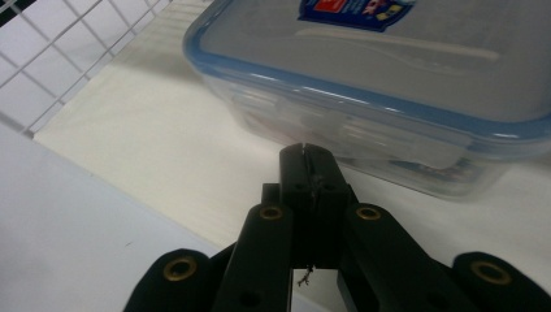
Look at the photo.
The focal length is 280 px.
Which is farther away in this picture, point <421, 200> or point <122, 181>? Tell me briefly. Point <122, 181> is further away.
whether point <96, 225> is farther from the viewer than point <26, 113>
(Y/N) N
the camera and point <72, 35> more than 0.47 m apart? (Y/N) N
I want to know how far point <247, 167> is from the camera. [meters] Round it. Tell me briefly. I'd say 0.13 m.
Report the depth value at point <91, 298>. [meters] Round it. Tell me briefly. Its depth is about 0.13 m.
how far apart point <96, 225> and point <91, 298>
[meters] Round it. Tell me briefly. Roughly 0.04 m in a straight line.
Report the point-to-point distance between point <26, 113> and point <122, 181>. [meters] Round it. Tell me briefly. Somewhere around 0.11 m.
